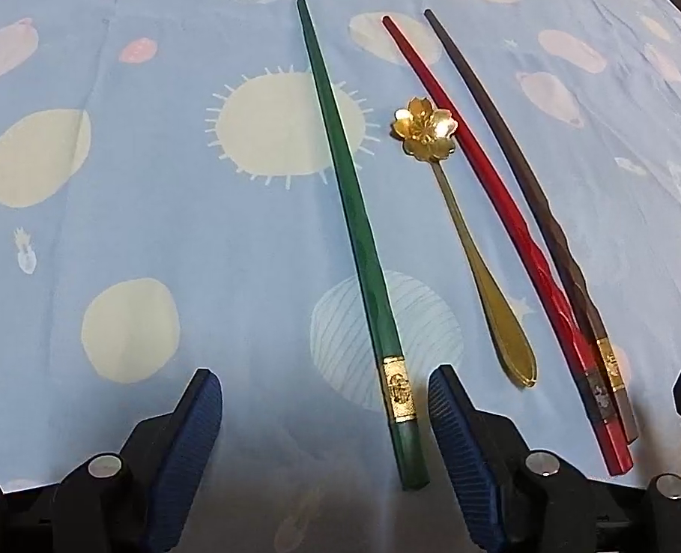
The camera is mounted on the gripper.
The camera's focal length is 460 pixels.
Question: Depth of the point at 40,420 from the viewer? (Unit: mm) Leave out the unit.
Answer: 114

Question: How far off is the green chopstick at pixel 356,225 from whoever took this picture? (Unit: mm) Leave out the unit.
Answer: 158

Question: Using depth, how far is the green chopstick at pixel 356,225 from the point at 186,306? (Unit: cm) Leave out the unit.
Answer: 6.3

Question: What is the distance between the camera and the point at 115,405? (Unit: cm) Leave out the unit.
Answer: 12.1

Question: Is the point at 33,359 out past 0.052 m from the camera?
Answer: yes

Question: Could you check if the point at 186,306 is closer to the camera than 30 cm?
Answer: yes

